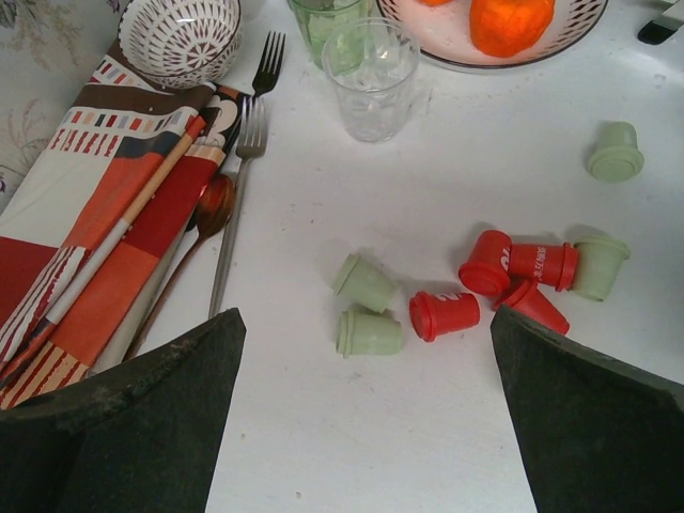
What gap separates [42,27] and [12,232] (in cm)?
19.0

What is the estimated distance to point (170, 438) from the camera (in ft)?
0.295

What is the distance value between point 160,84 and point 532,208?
14.12 inches

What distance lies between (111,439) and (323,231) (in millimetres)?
284

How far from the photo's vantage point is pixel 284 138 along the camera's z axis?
1.254 ft

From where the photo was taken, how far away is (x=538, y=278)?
0.297 meters

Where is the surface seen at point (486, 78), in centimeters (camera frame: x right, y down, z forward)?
(13.2, -16.5, 38.2)

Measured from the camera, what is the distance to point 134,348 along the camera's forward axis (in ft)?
1.064

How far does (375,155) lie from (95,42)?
325 millimetres

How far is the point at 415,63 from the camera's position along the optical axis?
307 millimetres

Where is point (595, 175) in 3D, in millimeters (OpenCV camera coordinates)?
(203, -66, 334)

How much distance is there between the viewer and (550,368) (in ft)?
0.321

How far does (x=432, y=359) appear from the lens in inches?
12.02

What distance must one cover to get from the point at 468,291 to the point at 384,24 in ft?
0.718

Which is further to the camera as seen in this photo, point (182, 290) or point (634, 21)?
point (634, 21)

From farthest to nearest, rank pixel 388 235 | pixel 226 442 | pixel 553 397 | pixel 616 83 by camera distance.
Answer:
pixel 616 83, pixel 388 235, pixel 226 442, pixel 553 397

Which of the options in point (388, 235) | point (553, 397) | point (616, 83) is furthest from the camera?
point (616, 83)

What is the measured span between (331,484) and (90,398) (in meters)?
0.253

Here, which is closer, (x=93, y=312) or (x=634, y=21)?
(x=93, y=312)

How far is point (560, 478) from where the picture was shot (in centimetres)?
9.3

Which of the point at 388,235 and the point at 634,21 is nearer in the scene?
the point at 388,235

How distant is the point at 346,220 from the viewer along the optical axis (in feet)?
1.145

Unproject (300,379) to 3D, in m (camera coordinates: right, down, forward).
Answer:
(-0.031, 0.090, 0.310)
